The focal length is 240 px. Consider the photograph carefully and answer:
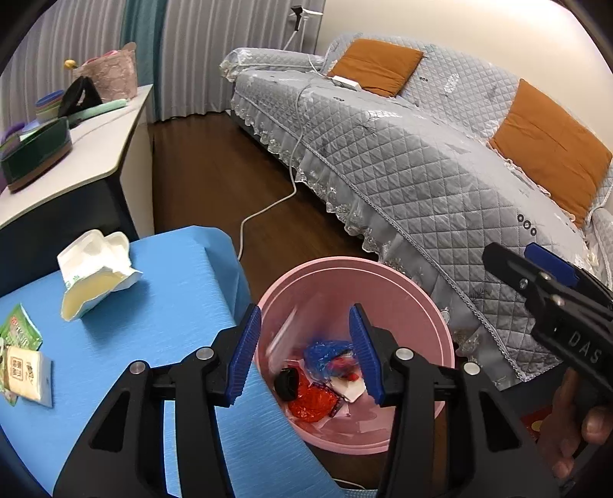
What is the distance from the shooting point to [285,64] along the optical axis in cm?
122.6

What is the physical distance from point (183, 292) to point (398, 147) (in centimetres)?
49.8

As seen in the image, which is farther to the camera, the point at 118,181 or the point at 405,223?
the point at 405,223

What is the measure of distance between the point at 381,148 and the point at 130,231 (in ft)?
1.728

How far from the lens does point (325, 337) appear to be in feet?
1.395

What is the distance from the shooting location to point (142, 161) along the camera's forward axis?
1.258 feet

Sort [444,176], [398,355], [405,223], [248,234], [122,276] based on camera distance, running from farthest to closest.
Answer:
[248,234] > [405,223] > [444,176] > [122,276] > [398,355]

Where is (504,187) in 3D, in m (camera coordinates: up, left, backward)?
(0.120, -0.380, -0.325)

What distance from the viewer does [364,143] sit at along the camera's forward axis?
21.29 inches

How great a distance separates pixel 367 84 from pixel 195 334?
128.2 cm

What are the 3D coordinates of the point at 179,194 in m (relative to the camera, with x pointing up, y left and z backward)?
(0.219, 0.505, -0.824)

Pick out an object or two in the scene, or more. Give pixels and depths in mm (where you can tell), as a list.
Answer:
- pink trash bin (428, 306): 286 mm
- green packet (21, 326)
- small tissue pack (27, 374)
- blurred clear wrapper (281, 337)
- torn white carton (95, 272)
- blue table (161, 306): 189 mm

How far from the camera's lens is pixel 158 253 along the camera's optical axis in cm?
23.1

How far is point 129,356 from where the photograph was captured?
0.147m

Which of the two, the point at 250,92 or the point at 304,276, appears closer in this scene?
the point at 304,276

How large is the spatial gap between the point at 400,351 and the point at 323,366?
372 mm

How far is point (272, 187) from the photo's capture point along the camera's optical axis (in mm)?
942

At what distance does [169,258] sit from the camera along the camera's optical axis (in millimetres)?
230
